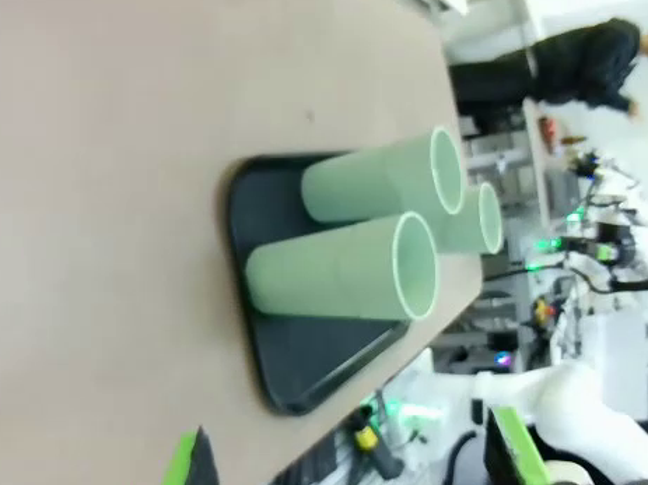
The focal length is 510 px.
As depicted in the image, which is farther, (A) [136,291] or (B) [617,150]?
(B) [617,150]

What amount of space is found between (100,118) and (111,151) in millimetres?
31

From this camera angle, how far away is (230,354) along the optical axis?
494 mm

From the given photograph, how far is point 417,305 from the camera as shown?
41.1 centimetres

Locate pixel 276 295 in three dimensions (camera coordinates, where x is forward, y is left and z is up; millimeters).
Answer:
(451, 42, -48)

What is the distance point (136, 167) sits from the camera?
1.377 feet

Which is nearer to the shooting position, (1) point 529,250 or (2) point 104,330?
(2) point 104,330

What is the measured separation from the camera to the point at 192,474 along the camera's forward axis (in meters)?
0.110

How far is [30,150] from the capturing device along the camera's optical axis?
12.70 inches

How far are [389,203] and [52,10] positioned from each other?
1.161 ft

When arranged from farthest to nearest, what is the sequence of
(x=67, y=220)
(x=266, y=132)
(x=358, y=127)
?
1. (x=358, y=127)
2. (x=266, y=132)
3. (x=67, y=220)

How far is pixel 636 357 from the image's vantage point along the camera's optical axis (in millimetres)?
2409

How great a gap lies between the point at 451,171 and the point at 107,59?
1.155ft

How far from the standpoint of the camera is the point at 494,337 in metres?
2.534

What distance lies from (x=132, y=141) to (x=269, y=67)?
269 millimetres

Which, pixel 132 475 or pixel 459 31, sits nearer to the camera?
pixel 132 475

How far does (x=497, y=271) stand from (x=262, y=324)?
7.214ft

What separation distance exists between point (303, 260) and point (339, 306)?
50 millimetres

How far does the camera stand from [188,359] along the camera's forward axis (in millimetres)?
440

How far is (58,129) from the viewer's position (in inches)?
13.70

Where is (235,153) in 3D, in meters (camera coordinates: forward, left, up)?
(0.549, 0.097, 0.099)

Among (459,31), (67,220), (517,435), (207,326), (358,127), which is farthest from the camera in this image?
(459,31)

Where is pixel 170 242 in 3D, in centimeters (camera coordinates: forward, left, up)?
(44.2, 13.8, 0.0)
